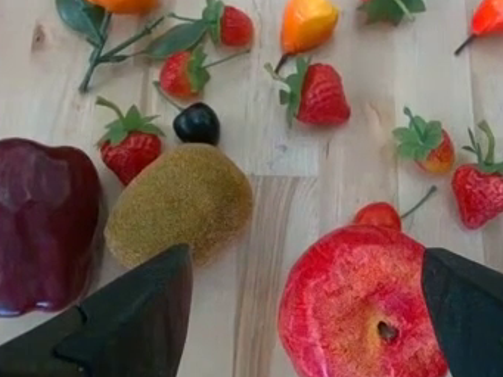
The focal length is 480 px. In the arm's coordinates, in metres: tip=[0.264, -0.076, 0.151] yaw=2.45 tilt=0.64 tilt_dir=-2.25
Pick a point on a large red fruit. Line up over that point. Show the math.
Large red fruit: at (354, 323)
Where the gripper would land: (292, 293)
Gap right in the picture ≈ 0.024 m
Gap up in the picture ≈ -0.013 m
Picture right, in the arm's axes = (cos(yaw), sin(yaw)) = (cos(2.45), sin(2.45)) = (-0.770, 0.638)
Picture up, in the arm's axes = (-sin(yaw), cos(yaw)) = (-0.638, -0.770)
Move = gap right × picture right + gap up × picture up = 0.024 × (-0.770, 0.638) + (-0.013) × (-0.638, -0.770) = (-0.010, 0.025) m
Goal = tip + move = (0.264, -0.076) + (-0.010, 0.025) = (0.254, -0.051) m
Length of the move = √((-0.010)² + 0.025²) = 0.027 m
Lined up already (within 0.02 m)? 0.027 ≥ 0.02, so no
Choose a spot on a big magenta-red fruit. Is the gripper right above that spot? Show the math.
Big magenta-red fruit: at (30, 195)
Where the gripper would land: (292, 293)
Gap right in the picture ≈ -0.115 m
Gap up in the picture ≈ 0.041 m
Picture right, in the arm's axes = (cos(yaw), sin(yaw)) = (cos(2.45), sin(2.45)) = (-0.770, 0.638)
Picture up, in the arm's axes = (-sin(yaw), cos(yaw)) = (-0.638, -0.770)
Move = gap right × picture right + gap up × picture up = -0.115 × (-0.770, 0.638) + 0.041 × (-0.638, -0.770) = (0.062, -0.105) m
Goal = tip + move = (0.264, -0.076) + (0.062, -0.105) = (0.326, -0.181) m
Length of the move = √(0.062² + (-0.105)²) = 0.122 m
Lined up (within 0.02 m)? 0.122 ≥ 0.02, so no
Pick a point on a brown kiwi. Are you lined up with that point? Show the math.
Brown kiwi: at (183, 202)
Where the gripper would land: (292, 293)
Gap right in the picture ≈ -0.047 m
Gap up in the picture ≈ 0.039 m
Picture right, in the arm's axes = (cos(yaw), sin(yaw)) = (cos(2.45), sin(2.45)) = (-0.770, 0.638)
Picture up, in the arm's axes = (-sin(yaw), cos(yaw)) = (-0.638, -0.770)
Move = gap right × picture right + gap up × picture up = -0.047 × (-0.770, 0.638) + 0.039 × (-0.638, -0.770) = (0.011, -0.060) m
Goal = tip + move = (0.264, -0.076) + (0.011, -0.060) = (0.275, -0.136) m
Length of the move = √(0.011² + (-0.060)²) = 0.061 m
Lined up (within 0.02 m)? 0.061 ≥ 0.02, so no
